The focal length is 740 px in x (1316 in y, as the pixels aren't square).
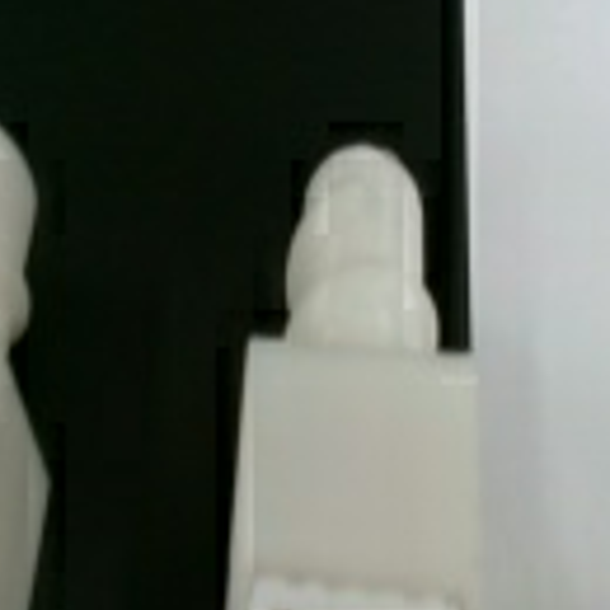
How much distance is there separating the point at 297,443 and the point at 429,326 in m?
0.03

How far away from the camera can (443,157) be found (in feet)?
0.50

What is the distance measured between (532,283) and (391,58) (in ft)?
0.14

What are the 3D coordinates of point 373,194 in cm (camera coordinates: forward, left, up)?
(11.4, -1.0, 1.0)

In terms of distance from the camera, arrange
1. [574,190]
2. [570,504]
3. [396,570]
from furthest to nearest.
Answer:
[574,190], [570,504], [396,570]

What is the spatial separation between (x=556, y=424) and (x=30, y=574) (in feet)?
0.29

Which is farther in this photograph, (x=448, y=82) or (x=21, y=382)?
(x=448, y=82)

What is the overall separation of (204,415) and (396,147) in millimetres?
51

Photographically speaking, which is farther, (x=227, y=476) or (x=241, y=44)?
(x=241, y=44)

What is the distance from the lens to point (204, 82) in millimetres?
161

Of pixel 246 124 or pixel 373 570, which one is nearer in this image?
pixel 373 570

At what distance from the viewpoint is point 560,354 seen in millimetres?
134

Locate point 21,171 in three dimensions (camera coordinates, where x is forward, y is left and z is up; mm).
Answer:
(130, 50, 13)

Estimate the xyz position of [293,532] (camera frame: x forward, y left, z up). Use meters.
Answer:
(0.090, 0.001, -0.016)

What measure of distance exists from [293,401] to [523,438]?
51 millimetres

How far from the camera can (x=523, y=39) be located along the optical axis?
0.16 meters

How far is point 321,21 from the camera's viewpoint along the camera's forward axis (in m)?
0.17

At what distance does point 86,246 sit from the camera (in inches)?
5.75

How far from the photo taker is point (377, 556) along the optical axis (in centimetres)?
8.8

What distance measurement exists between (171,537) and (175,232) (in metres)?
0.04

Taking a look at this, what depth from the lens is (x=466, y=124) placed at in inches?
6.06

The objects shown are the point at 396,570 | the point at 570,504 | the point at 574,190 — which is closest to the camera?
the point at 396,570

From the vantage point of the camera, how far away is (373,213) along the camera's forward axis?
0.11m
